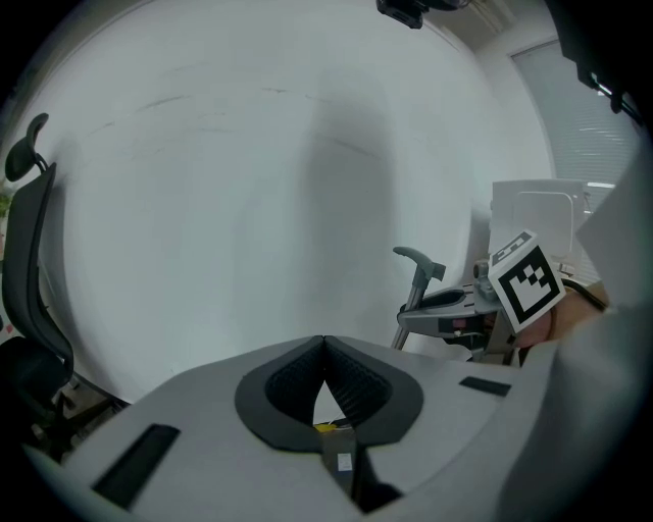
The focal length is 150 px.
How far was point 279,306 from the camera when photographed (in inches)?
11.76

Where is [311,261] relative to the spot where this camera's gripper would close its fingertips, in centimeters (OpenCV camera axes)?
(-3.5, -5.2, 18.8)

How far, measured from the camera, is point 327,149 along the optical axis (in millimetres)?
260

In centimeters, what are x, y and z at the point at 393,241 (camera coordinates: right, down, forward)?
(15.6, -4.6, 33.6)

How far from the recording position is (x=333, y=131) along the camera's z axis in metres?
0.254

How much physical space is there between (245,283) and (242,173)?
0.204 m

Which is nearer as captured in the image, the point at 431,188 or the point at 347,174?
the point at 347,174

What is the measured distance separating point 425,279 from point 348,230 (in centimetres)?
17.3

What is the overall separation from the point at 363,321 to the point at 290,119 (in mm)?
473

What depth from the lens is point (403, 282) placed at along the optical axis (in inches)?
14.52

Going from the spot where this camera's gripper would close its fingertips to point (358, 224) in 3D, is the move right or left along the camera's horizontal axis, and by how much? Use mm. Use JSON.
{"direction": "right", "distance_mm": 60}

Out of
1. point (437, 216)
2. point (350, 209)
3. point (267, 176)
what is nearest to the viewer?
point (267, 176)

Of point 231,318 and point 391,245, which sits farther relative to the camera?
point 391,245

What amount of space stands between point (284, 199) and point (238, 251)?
0.416 feet

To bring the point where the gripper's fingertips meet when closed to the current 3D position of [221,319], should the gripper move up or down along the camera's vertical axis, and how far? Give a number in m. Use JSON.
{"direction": "down", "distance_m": 0.069}

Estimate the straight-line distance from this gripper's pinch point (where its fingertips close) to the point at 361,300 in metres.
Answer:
0.251

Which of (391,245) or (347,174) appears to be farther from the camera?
(391,245)

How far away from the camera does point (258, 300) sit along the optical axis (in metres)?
0.285

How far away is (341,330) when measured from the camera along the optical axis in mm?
348

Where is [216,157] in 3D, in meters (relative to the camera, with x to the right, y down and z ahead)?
(-0.198, -0.189, 0.213)

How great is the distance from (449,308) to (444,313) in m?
0.012

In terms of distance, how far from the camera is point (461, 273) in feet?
1.438

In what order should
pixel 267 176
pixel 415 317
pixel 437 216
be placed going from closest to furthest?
pixel 415 317 < pixel 267 176 < pixel 437 216

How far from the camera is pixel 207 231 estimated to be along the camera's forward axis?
23.7cm

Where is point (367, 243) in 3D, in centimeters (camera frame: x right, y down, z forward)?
(9.0, -3.8, 32.1)

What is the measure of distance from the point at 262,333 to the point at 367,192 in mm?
376

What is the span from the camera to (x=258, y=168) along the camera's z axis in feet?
0.783
